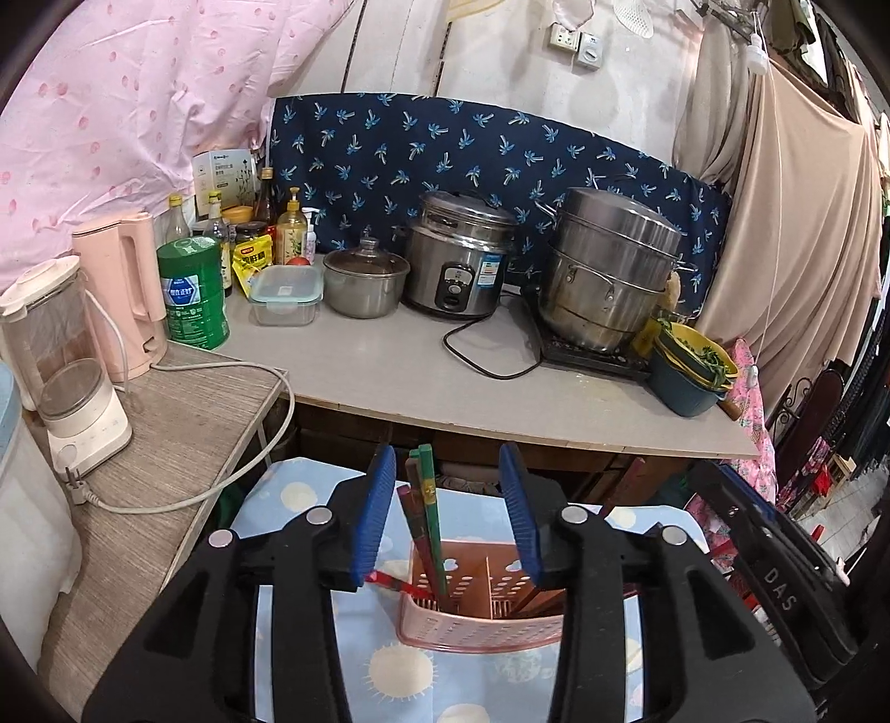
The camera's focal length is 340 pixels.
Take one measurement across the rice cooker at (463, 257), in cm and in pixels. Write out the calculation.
Real size ≈ 22.7 cm
Edge pixels: (406, 241), (505, 270)
Size in the image = √((505 − 406)² + (270 − 241)²) = 103 px
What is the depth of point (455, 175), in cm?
83.0
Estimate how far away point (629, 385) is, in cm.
70.3
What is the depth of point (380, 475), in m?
0.102
